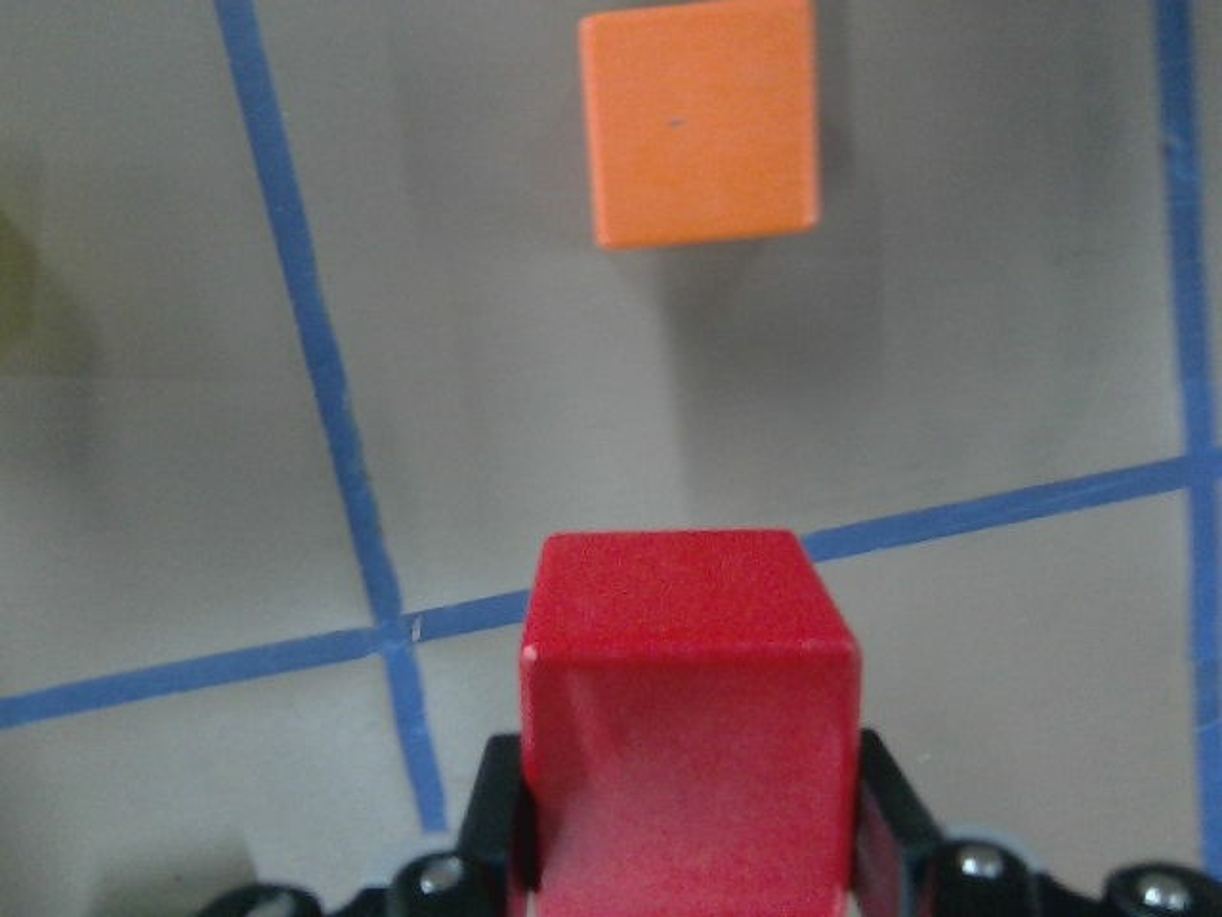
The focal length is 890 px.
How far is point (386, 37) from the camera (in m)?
0.233
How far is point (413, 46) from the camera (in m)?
0.233
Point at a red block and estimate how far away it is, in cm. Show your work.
Position in the image: (694, 667)
Opposite edges: (524, 724), (858, 724)
Apparent size = 858 − 524 = 334 px
True size ≈ 4.9 cm
Depth = focal length × true size ÷ apparent size = 890 × 4.9 ÷ 334 = 13.1 cm
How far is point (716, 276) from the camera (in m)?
0.248
